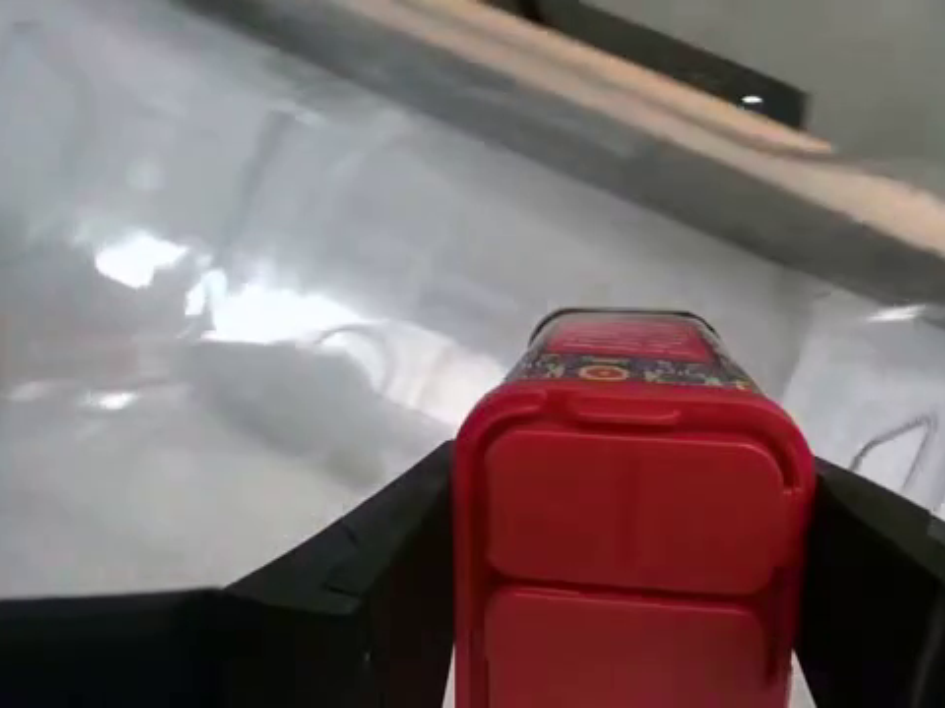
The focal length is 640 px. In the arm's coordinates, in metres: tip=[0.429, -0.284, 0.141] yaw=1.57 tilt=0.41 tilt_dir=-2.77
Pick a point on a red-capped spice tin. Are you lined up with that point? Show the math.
Red-capped spice tin: pixel (629, 516)
Where the gripper would land: (617, 464)
Error right in the image ≈ 0.003 m
Error up in the image ≈ -0.002 m
Image right, in the arm's axes = (cos(yaw), sin(yaw)) = (cos(1.57), sin(1.57)) = (0.001, 1.000)
Image up, in the arm's axes = (-sin(yaw), cos(yaw)) = (-1.000, 0.001)
Move = error right * image right + error up * image up = 0.003 * (0.001, 1.000) + (-0.002) * (-1.000, 0.001) = (0.002, 0.003) m
Target = tip + move = (0.429, -0.284) + (0.002, 0.003) = (0.431, -0.281) m
Distance to move = sqrt(0.002^2 + 0.003^2) = 0.004 m
Lined up (within 0.02 m)? 0.004 < 0.02, so yes
